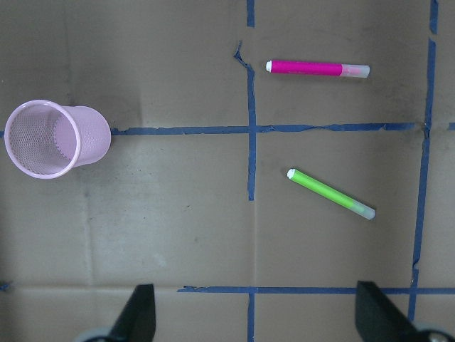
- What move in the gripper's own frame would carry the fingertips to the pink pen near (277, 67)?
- Right: 51 millimetres; up: 169 millimetres; forward: 289 millimetres.
